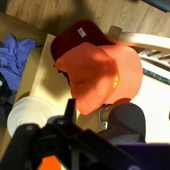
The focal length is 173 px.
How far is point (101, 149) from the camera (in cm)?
8.3
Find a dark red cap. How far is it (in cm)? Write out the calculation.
Position in the image: (77, 35)
Opposite edges: (50, 45), (101, 30)
Size in pixels = √((101 − 50)² + (45 − 30)²) = 53 px
Physical size ≈ 16.6 cm
Distance = focal length × physical size / size in pixels = 173 × 16.6 / 53 = 54.2 cm
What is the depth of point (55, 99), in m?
0.613
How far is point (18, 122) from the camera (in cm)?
59.6
